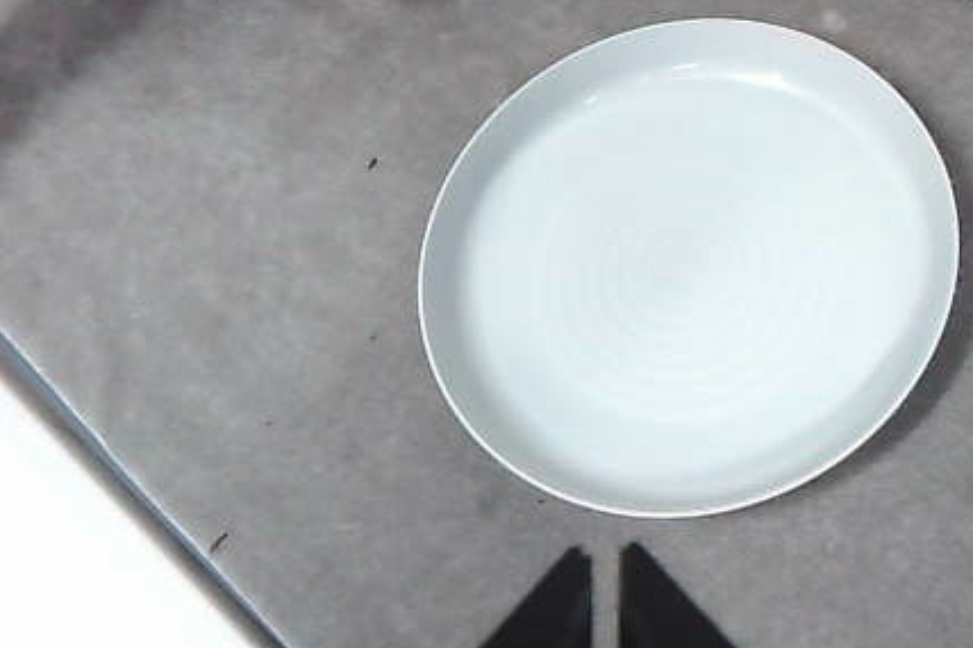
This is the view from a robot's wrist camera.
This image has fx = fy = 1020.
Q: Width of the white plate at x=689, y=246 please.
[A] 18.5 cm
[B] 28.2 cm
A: A
